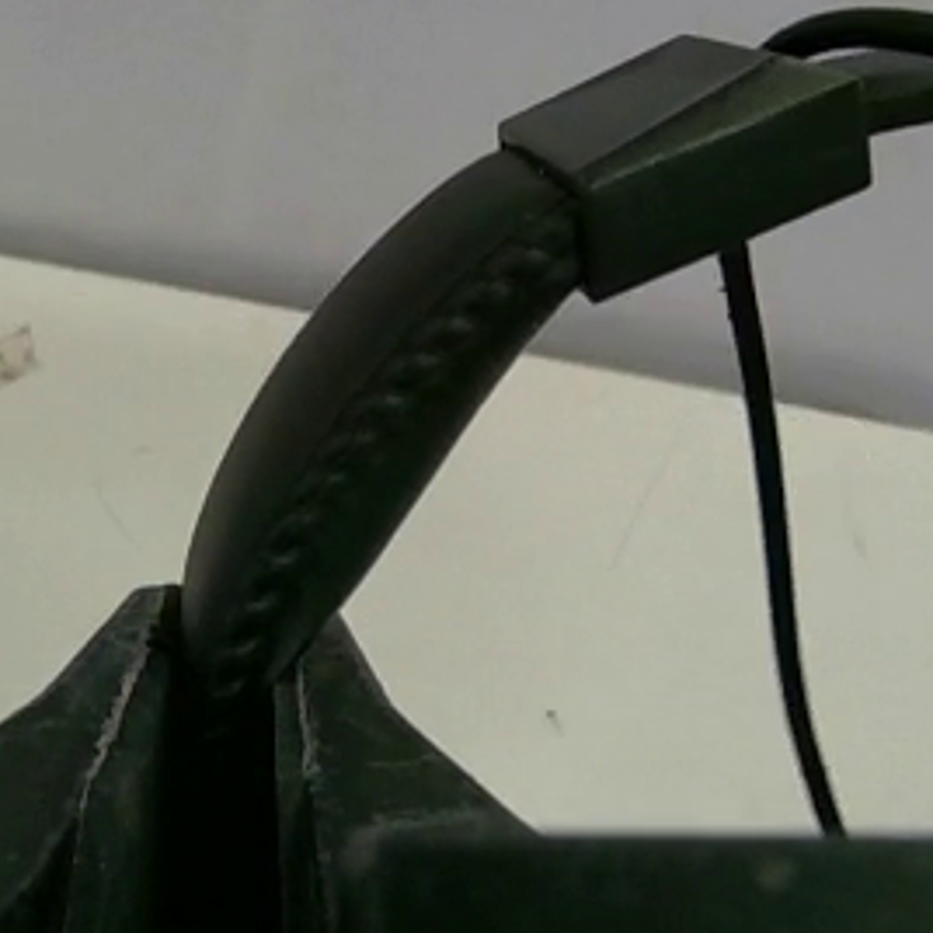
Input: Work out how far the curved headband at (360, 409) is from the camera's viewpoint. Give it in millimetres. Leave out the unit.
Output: 110
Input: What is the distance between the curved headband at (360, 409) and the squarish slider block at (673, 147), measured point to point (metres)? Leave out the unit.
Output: 0.032
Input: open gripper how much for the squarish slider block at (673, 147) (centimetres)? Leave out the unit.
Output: 2.4
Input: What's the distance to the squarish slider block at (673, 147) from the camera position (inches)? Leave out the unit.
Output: 4.2
